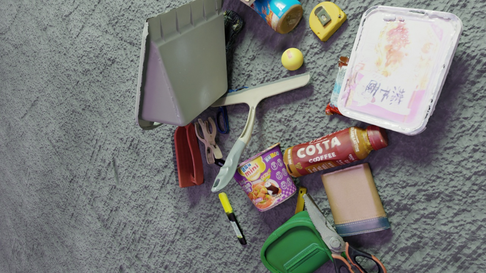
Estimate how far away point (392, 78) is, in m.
0.501
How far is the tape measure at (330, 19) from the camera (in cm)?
60.5
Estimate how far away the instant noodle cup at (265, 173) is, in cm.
65.9
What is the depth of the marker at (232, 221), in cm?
76.7
